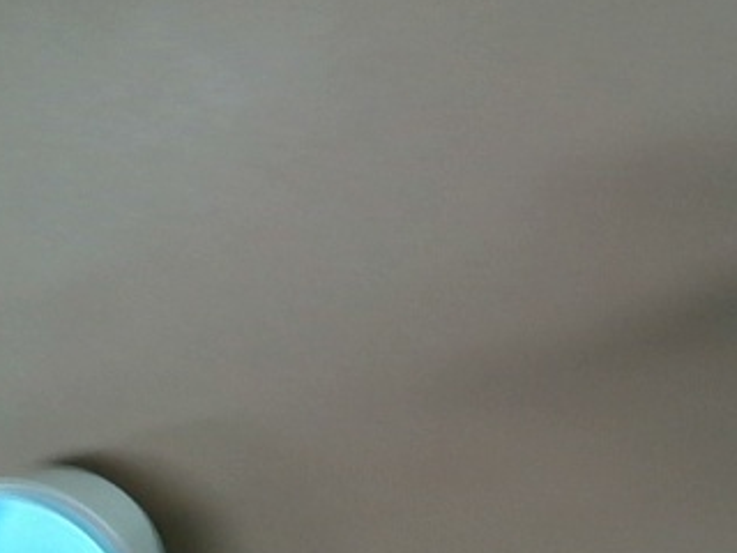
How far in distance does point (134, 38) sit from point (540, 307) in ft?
0.72

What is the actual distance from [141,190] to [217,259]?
4.8cm

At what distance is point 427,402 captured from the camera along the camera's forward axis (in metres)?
0.42

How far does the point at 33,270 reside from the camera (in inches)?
17.38

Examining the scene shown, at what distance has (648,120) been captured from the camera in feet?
1.23

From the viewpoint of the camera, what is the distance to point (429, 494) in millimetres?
428

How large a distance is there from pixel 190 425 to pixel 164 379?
26mm

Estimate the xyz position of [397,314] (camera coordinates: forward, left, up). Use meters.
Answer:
(0.413, -0.014, -0.018)

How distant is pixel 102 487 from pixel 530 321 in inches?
8.89

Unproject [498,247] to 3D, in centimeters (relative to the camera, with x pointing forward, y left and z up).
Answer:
(39.9, -5.9, 1.3)

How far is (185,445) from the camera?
446 mm

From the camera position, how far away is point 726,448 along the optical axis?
1.303 ft

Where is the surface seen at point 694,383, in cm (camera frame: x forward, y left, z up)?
(39.4, -14.7, -4.8)

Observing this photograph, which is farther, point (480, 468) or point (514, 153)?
point (480, 468)

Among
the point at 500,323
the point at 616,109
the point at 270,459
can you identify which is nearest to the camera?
the point at 616,109

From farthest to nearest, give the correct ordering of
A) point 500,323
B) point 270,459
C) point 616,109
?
1. point 270,459
2. point 500,323
3. point 616,109

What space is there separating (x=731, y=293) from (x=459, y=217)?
0.408 ft

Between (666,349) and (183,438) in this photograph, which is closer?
(666,349)

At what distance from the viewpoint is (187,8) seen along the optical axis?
403 mm

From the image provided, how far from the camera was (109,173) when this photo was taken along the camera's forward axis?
1.393 ft

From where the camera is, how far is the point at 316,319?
420 millimetres

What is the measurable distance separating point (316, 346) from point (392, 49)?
14.1 centimetres
